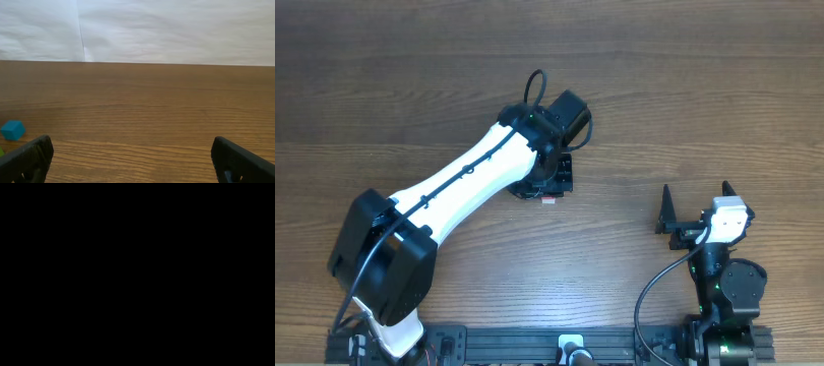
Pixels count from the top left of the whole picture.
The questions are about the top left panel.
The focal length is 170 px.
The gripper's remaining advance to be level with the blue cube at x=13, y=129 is 0.165m.
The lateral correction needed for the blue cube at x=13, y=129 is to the left.
